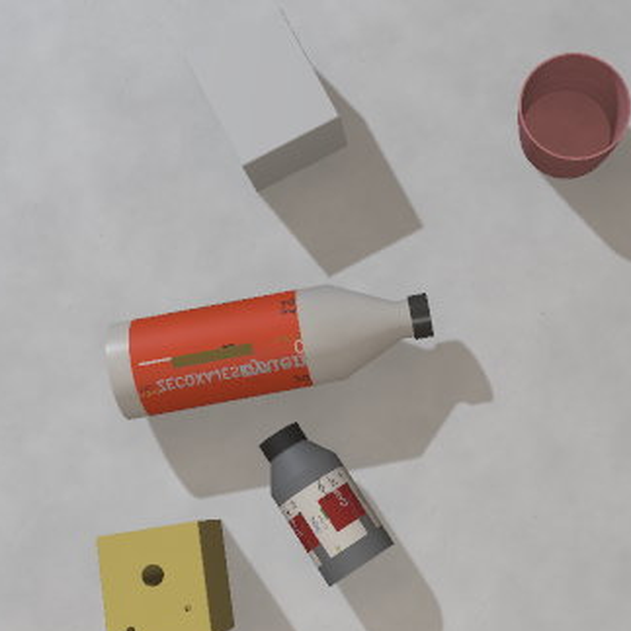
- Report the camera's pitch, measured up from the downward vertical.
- 11 deg.
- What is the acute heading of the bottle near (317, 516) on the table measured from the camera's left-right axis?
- 57 deg.
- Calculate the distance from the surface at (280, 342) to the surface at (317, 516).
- 114 mm.
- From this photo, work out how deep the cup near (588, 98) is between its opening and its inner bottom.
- 56 mm.
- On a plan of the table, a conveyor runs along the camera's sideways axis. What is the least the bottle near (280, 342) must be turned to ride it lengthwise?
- 10 deg.
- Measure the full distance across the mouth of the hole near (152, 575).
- 14 mm.
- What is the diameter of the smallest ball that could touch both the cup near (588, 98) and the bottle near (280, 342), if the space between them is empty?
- 122 mm.
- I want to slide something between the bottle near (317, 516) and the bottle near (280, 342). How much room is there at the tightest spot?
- 22 mm.
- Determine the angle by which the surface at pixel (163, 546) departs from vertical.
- 90 deg.
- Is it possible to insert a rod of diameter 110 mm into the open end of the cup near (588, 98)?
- No.
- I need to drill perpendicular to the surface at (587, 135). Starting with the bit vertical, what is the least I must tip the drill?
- 0 deg.
